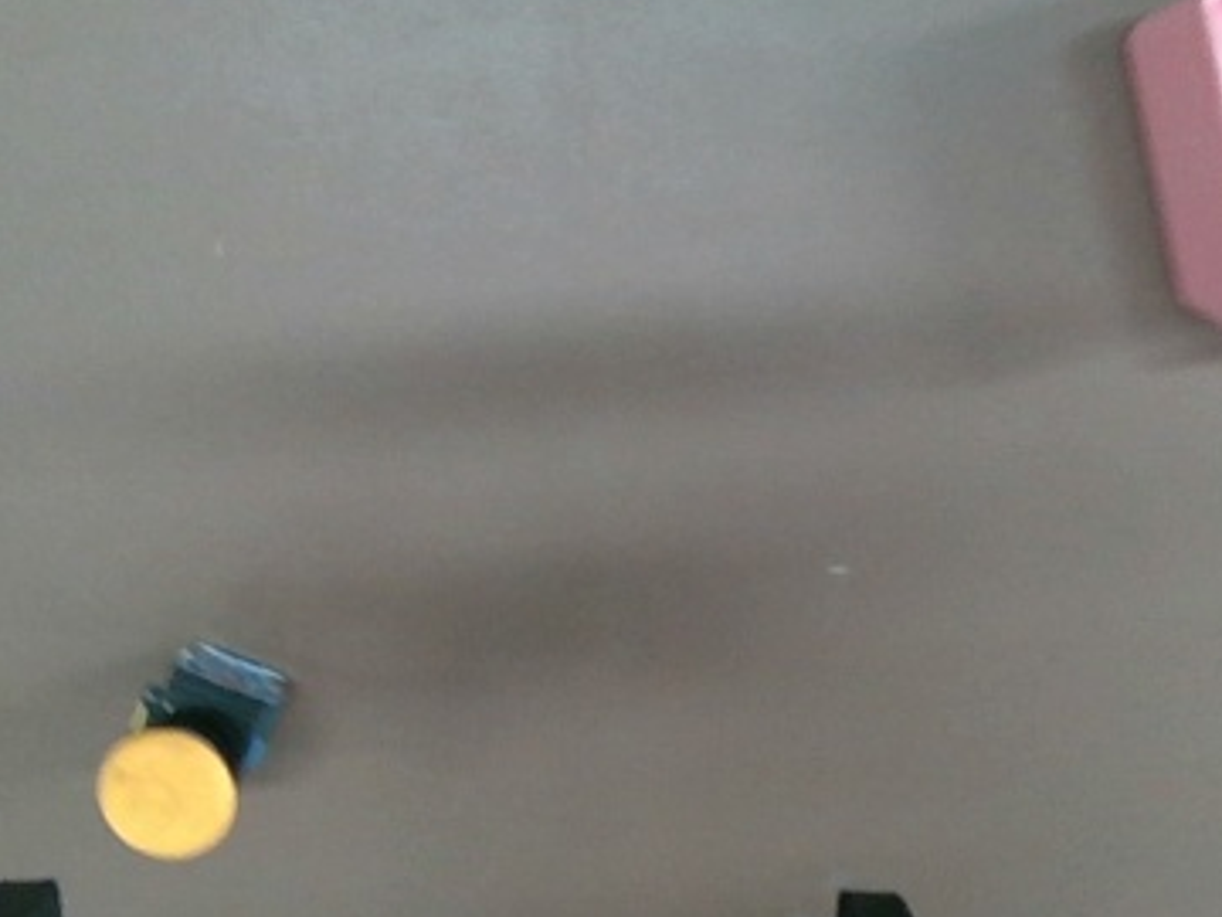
Prompt: How much jaw opening does the yellow cap require, in cm?
Response: 3.9 cm

Prompt: what is distance of the yellow cap to the camera
(Unit: cm)
Response: 37.7 cm

